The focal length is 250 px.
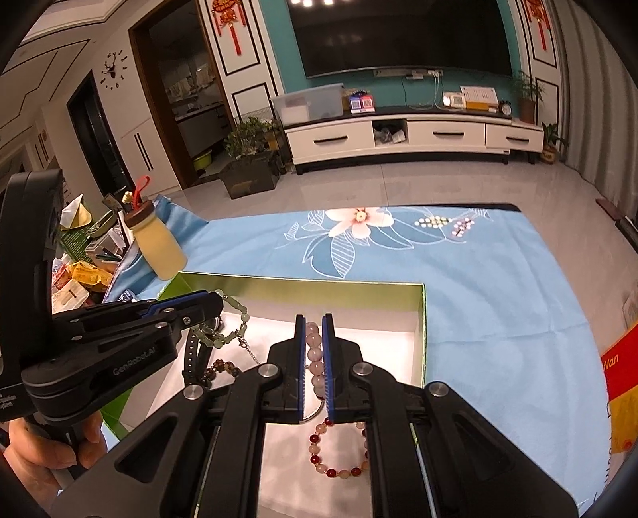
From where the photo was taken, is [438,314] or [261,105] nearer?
[438,314]

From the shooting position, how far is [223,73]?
1.503 meters

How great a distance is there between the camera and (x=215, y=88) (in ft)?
9.689

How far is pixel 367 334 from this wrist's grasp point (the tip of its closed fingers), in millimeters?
126

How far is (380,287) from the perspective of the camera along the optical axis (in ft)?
0.636

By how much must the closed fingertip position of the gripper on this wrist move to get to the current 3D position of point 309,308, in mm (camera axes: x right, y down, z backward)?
(-7, 12, -110)

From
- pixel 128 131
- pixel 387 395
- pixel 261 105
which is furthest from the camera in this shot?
pixel 128 131

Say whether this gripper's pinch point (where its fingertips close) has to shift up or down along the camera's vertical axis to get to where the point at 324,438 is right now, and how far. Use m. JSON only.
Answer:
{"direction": "down", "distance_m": 0.115}

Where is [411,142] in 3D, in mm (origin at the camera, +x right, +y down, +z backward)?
(664, -807, -1471)

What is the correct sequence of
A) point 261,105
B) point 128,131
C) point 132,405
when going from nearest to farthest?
point 132,405
point 261,105
point 128,131

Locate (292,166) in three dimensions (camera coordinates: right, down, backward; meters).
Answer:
(-0.185, -0.741, -1.864)

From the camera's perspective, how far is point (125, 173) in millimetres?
2333

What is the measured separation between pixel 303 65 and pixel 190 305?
194.1cm

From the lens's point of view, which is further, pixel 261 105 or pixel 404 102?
pixel 261 105

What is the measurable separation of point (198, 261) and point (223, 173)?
147.5cm

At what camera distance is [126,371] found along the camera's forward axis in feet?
0.225

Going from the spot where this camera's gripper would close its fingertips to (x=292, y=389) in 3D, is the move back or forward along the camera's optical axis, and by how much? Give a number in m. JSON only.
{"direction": "back", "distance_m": 0.057}

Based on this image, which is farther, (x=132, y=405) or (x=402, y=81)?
(x=402, y=81)

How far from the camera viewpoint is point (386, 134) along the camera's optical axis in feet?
4.980

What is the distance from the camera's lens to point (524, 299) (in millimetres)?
208

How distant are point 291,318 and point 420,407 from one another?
0.209 meters

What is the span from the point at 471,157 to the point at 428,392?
1.969m

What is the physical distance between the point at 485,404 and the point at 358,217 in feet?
1.076

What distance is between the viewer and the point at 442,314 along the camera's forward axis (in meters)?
0.233

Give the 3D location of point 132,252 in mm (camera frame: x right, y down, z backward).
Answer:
(-340, -13, -365)

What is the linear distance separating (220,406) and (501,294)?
0.296 metres

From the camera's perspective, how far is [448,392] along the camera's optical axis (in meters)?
0.061
